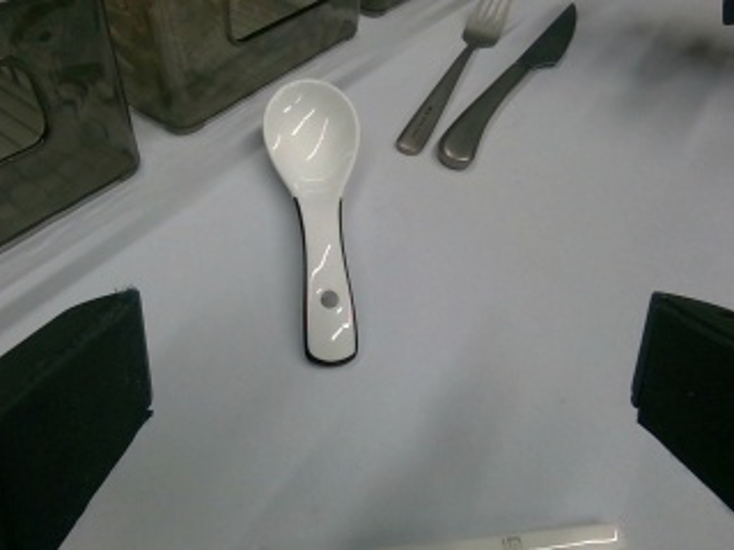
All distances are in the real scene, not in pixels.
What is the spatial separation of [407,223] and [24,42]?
0.481 feet

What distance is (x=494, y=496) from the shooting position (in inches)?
5.78

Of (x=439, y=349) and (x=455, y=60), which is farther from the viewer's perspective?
(x=455, y=60)

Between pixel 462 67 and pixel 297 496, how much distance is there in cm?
25.6

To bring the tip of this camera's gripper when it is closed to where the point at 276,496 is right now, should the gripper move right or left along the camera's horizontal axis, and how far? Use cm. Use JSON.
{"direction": "left", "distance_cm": 3.0}

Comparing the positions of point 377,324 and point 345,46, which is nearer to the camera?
point 377,324

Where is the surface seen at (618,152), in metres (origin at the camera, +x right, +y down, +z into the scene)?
(0.132, -0.065, 0.267)

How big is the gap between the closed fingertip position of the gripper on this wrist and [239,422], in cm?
6.8

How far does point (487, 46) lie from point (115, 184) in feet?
0.799

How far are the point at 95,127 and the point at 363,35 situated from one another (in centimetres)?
19.1

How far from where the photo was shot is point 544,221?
22.6cm

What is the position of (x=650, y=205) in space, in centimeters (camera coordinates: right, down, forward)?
(13.5, -3.3, 24.2)

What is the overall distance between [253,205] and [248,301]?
5.0 cm

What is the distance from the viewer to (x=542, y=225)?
22.3cm

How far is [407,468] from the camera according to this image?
0.148 m

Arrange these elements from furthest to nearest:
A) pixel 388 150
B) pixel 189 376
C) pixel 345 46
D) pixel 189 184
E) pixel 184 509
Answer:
pixel 345 46
pixel 388 150
pixel 189 184
pixel 189 376
pixel 184 509

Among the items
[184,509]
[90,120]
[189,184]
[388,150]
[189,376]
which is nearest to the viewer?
[184,509]

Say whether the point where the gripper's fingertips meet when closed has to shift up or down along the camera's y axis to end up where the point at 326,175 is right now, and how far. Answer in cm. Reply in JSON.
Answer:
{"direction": "up", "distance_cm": 5.1}

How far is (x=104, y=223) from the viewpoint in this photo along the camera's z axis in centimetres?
19.2

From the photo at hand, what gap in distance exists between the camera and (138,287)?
0.175 metres

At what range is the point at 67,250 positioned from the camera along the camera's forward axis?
0.594ft

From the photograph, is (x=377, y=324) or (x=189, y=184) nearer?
(x=377, y=324)

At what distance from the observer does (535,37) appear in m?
0.341

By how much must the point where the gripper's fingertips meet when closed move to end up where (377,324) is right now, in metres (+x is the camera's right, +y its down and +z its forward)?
(-0.001, 0.010, 0.066)

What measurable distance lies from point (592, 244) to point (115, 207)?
20.2 centimetres

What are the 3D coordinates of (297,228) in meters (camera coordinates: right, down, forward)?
(-0.029, -0.019, 0.204)

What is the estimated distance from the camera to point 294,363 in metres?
0.165
